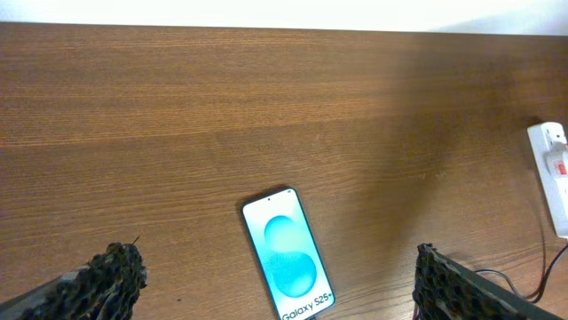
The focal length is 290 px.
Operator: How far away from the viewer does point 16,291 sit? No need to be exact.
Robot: 28 centimetres
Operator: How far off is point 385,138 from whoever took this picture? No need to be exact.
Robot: 44 centimetres
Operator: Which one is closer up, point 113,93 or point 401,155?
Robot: Point 113,93
